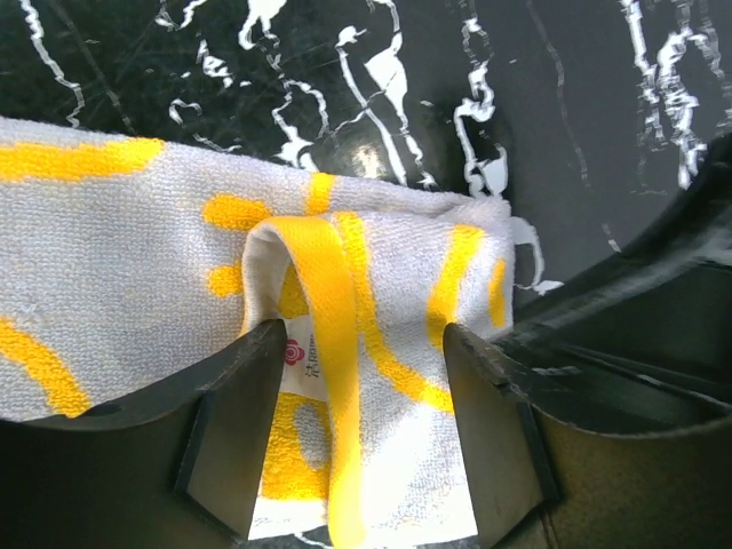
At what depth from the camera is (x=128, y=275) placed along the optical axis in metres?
0.127

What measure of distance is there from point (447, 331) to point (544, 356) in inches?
1.23

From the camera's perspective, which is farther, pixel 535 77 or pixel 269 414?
pixel 535 77

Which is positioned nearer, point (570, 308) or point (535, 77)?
point (570, 308)

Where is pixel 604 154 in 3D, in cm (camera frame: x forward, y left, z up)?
(21.9, -11.7, 6.1)

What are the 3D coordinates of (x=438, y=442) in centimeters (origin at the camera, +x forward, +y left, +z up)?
(16.3, -2.6, -6.0)

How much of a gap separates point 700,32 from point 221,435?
310 mm

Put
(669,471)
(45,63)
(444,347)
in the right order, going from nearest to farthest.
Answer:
(669,471) → (45,63) → (444,347)

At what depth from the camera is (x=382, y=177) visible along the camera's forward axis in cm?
16.7

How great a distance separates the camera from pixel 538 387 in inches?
3.57

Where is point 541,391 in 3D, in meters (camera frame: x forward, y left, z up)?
(0.088, -0.035, -0.023)

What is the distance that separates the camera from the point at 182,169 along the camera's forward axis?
0.129 m

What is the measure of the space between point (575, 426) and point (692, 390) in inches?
3.04

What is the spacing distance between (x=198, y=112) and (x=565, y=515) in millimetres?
139

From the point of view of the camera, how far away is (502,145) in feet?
0.625

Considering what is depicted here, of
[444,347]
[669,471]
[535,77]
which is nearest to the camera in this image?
[669,471]

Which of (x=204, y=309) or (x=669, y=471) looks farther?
(x=204, y=309)

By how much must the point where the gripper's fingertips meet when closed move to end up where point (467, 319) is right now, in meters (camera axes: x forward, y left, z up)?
(0.011, -0.038, 0.005)

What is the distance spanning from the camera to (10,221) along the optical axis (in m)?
0.113

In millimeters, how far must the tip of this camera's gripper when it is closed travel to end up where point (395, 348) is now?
12

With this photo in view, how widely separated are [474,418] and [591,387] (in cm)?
4.6

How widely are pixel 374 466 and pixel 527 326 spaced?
7.1 cm

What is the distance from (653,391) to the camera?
12.5 centimetres

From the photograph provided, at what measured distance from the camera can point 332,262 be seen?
13.3cm

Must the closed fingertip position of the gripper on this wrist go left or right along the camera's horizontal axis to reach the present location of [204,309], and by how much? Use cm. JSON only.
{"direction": "left", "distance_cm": 4.8}

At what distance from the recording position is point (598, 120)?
0.705ft

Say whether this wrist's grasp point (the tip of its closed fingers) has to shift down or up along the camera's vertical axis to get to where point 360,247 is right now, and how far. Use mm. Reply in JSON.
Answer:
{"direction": "up", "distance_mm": 29}
